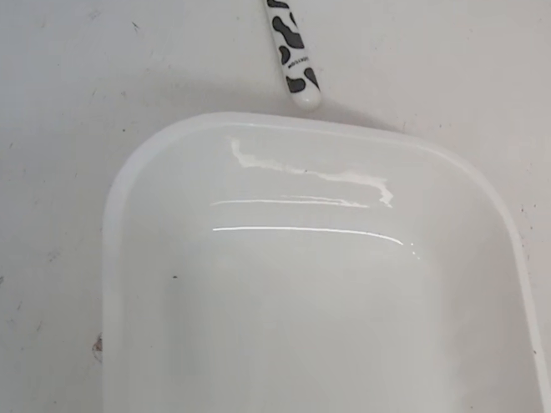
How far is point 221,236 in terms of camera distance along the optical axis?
0.282 metres

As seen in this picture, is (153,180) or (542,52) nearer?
(153,180)

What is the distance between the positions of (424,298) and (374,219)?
1.91 inches

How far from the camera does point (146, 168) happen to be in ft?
0.717

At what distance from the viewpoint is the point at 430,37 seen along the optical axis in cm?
37.8

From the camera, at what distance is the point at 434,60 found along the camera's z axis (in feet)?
1.217

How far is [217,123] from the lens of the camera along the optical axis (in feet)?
0.759

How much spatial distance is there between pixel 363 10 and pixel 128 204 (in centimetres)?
22.3

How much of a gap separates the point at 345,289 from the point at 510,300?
0.274 ft

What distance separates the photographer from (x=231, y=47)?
332mm

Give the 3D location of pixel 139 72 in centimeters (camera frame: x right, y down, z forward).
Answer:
(-6.3, -5.9, 31.2)

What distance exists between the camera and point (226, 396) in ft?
0.821

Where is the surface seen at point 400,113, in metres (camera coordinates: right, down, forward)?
(0.078, -0.051, 0.345)

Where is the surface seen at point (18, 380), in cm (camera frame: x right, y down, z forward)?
(-9.9, 6.7, 24.0)

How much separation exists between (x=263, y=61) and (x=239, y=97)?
0.092ft

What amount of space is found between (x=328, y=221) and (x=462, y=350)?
0.092m

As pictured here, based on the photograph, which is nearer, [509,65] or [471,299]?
[471,299]

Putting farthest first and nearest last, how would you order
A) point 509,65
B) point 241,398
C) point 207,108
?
point 509,65
point 207,108
point 241,398

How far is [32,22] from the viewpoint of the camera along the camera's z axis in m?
0.309

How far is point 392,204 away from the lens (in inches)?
10.92

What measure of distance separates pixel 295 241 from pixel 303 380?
0.066 metres

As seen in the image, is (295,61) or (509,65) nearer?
(295,61)

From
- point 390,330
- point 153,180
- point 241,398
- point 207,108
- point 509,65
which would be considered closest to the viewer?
point 153,180
